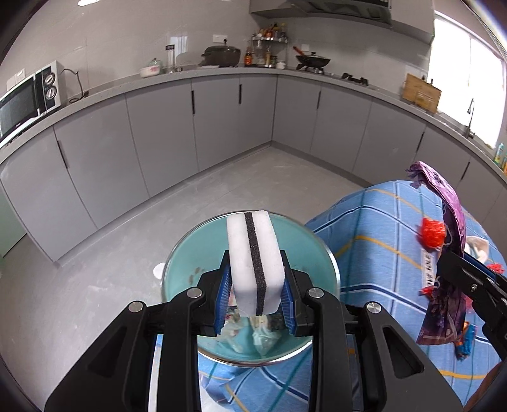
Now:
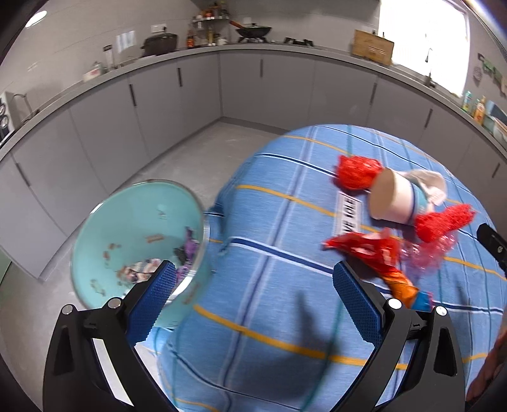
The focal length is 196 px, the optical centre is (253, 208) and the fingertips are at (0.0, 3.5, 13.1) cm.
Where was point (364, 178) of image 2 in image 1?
[440, 240]
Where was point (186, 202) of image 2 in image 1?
[304, 241]
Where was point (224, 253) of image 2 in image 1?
[355, 294]
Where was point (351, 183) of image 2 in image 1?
[432, 243]
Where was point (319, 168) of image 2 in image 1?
[407, 226]
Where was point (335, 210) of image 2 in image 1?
[421, 264]
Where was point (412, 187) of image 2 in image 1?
[470, 250]
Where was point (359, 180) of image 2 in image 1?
[438, 241]
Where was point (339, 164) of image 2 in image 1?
[422, 225]
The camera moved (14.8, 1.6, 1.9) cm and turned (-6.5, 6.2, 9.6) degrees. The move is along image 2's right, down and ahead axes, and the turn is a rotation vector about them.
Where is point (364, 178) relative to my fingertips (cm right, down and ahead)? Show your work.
Match in image 1: (440, 240)
Lens distortion: too large to triangulate
Depth by eye ≈ 23.2 cm
Right of the camera ≈ 14.9 cm
Down from the camera ≈ -4.0 cm
From the fingertips = (right, down, depth) − fingertips = (14.9, -4.0, 23.2) − (0.0, 3.5, 13.1) = (14.9, -7.5, 10.1) cm
Is that point where the fingertips would close? no
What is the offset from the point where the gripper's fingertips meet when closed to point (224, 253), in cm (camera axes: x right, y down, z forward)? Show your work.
Match in image 1: (355, 294)
Lens distortion: too large to triangulate
Depth by eye ≈ 19.6 cm
Right of the camera = (x − centre x) × depth / focal length = (224 − 253) × 19.6 / 196 = -2.9 cm
Down from the camera = (y − centre y) × depth / focal length = (253 − 208) × 19.6 / 196 = 4.5 cm
From the fingertips = (right, down, depth) − fingertips = (-2.9, 4.5, 19.6) − (0.0, 3.5, 13.1) = (-2.9, 1.0, 6.5) cm
Is that point where the fingertips would close? no
